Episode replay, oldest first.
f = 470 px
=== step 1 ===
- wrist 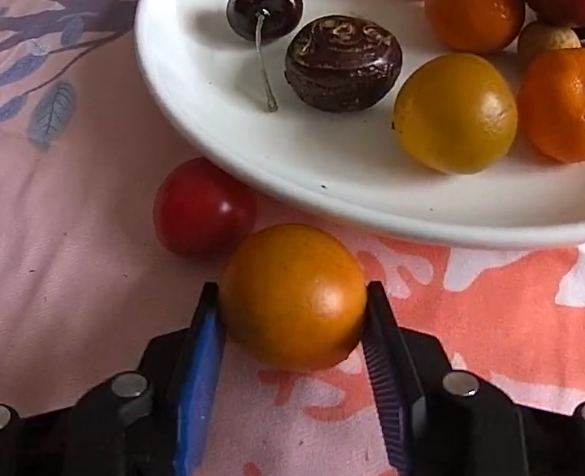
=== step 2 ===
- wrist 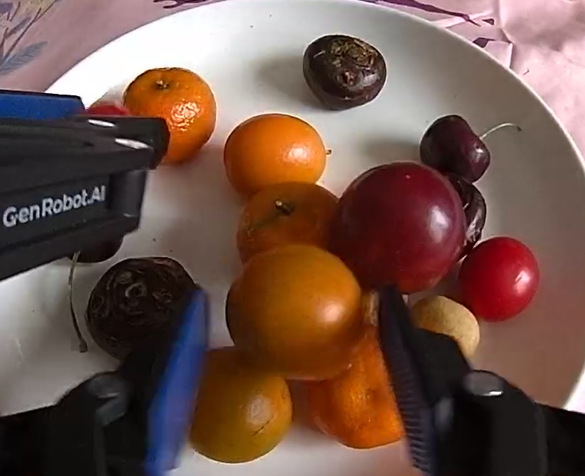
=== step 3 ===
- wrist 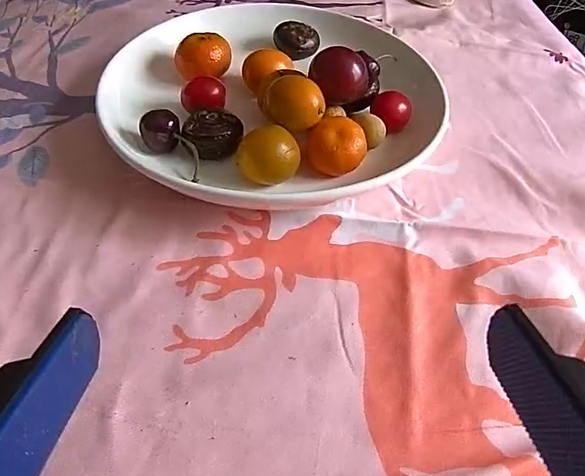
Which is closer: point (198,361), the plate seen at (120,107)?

Point (198,361).

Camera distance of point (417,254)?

26.8 cm.

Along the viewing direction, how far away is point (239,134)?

29.9 cm.

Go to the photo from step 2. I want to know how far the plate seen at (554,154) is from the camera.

17.5 cm.

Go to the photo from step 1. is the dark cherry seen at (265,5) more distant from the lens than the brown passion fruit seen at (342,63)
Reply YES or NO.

YES.

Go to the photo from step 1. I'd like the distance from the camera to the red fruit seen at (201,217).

13.0 cm.

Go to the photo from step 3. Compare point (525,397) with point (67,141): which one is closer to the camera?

Point (525,397).

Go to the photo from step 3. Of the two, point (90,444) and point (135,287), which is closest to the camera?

Point (90,444).

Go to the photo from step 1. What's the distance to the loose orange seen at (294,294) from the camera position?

10.5 cm.

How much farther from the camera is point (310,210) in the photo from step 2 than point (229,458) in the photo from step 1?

3.2 cm.

